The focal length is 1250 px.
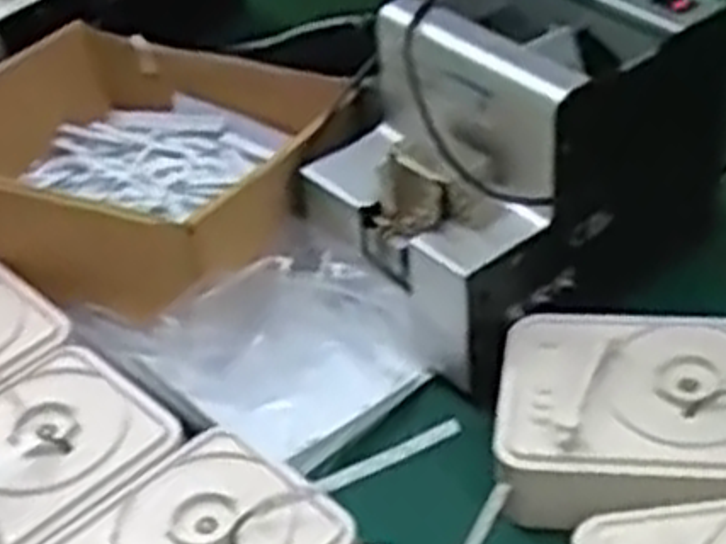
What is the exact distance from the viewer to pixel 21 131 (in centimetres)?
78.8

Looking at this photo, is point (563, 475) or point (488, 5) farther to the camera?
point (488, 5)

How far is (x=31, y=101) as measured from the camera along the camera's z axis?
0.78 m

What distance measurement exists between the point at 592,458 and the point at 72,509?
222 millimetres

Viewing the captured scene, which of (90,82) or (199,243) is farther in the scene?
(90,82)

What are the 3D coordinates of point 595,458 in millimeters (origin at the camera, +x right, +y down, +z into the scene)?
(98, 78, 514)

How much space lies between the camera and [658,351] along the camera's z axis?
21.87 inches

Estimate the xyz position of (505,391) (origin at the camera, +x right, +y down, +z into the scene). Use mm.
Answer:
(64, 54, 556)

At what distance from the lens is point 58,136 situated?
2.569 ft

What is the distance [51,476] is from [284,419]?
0.10 metres

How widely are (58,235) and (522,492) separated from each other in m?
0.28

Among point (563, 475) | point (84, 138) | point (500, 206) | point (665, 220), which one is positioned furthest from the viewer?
point (84, 138)

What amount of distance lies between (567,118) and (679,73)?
0.07 meters

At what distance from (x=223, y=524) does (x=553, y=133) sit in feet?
0.72

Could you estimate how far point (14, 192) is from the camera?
639 millimetres

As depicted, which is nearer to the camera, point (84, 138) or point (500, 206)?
point (500, 206)

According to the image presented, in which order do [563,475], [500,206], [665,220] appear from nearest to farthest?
[563,475], [500,206], [665,220]

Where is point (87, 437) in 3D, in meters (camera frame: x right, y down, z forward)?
(-0.124, 0.075, 0.566)

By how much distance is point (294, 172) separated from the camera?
0.64m

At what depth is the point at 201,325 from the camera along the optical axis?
58.7cm

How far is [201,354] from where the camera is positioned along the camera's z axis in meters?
0.59

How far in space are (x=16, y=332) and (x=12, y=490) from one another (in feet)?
0.36

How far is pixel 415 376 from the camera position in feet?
1.98
